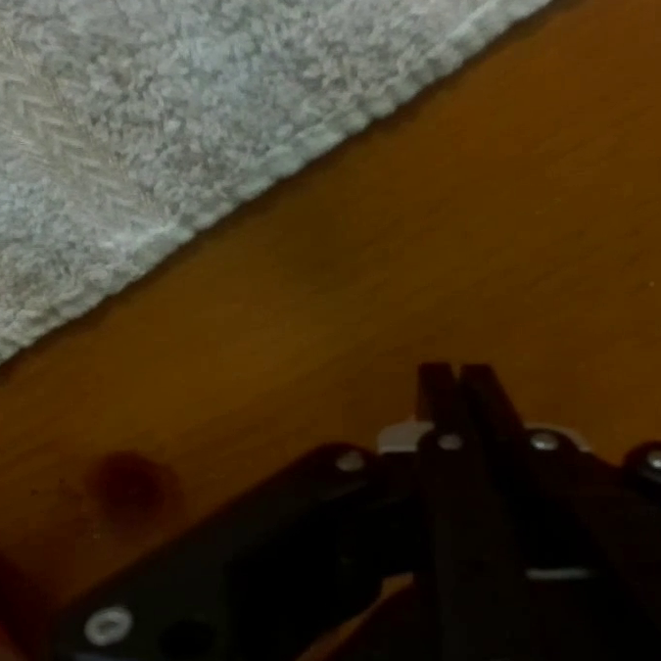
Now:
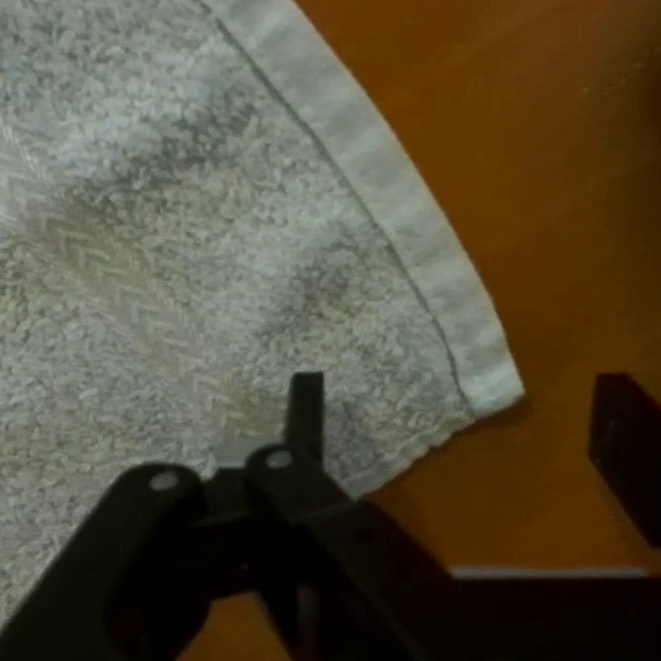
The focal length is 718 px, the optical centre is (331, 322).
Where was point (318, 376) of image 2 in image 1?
moved
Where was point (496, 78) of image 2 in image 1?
out of view
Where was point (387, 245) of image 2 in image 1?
out of view
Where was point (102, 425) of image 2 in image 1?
out of view
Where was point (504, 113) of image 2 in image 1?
out of view
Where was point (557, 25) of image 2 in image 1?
out of view
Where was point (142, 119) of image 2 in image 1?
out of view
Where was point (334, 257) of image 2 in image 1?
out of view
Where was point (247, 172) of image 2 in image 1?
out of view
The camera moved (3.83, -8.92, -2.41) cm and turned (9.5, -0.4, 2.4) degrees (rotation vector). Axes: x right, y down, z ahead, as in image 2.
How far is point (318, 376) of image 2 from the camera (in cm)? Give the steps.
Same point in image 1: it moved, so can't triangulate
Depth by eye ≈ 15.8 cm
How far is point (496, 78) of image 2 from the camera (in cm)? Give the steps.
Same point in image 1: out of view, so can't triangulate
Depth by eye ≈ 16.5 cm
